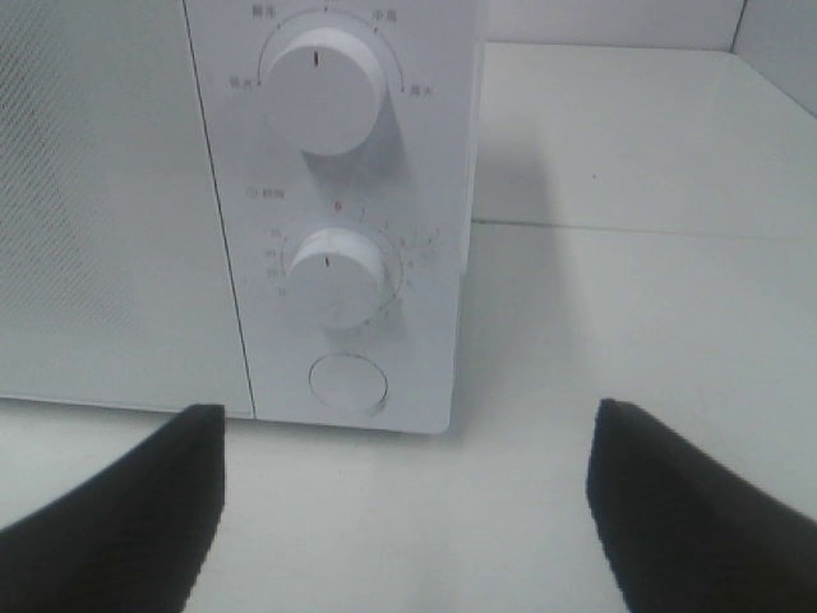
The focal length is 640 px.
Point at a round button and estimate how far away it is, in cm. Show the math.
Location: (347, 381)
Edge pixels: (309, 377), (387, 388)
Apparent size = sqrt((387 - 309)^2 + (388 - 377)^2) = 79 px
Real size: about 3.6 cm
Distance from the camera = focal length * real size / apparent size = 640 * 3.6 / 79 = 29.2 cm
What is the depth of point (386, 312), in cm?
26.1
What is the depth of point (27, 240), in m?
0.26
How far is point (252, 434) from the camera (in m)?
0.32
